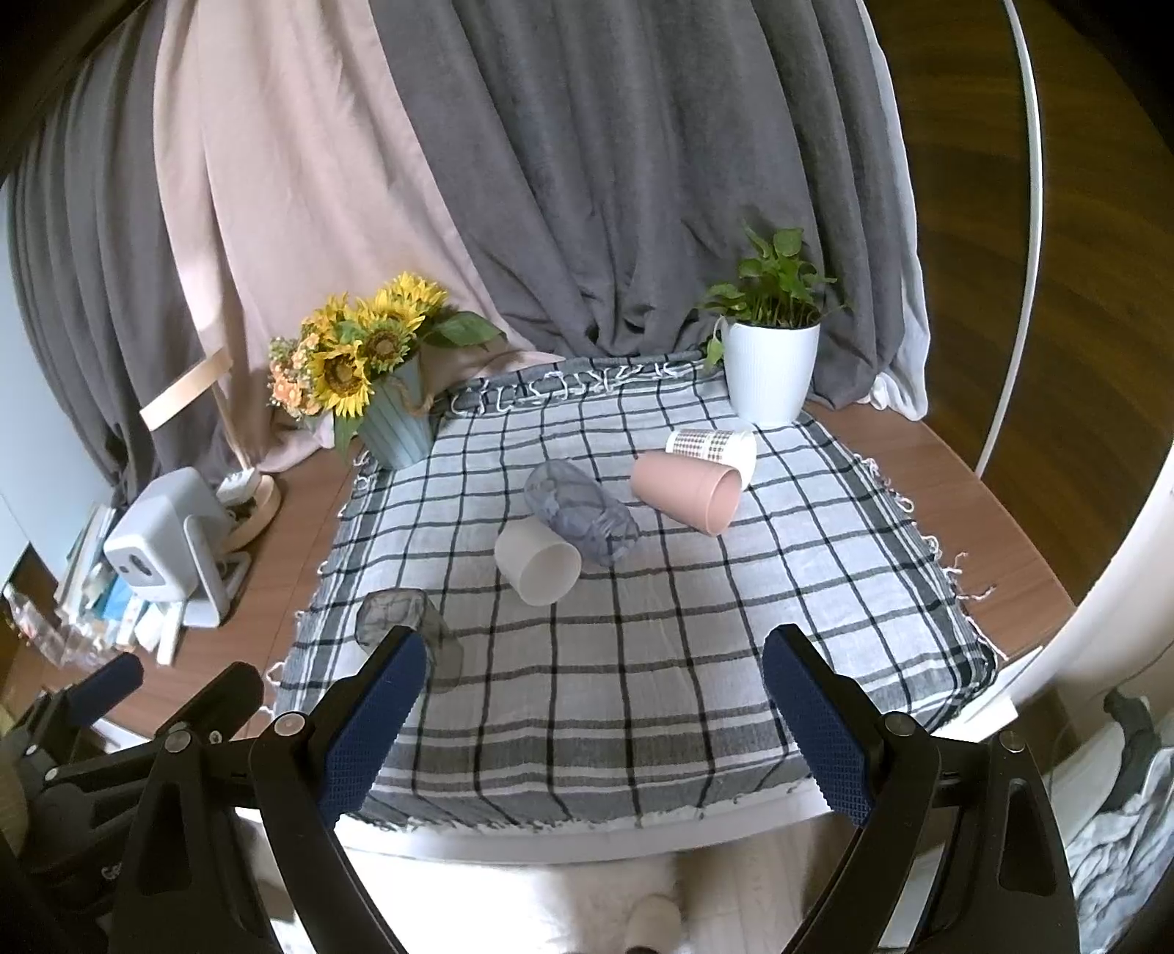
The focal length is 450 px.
From the viewpoint of someone looking back toward the camera, is the white plant pot @ x=768, y=362 on their right or left?
left
If I pad the canvas so the white plant pot @ x=768, y=362 ends up centred, which side needs no padding, left or right?
left
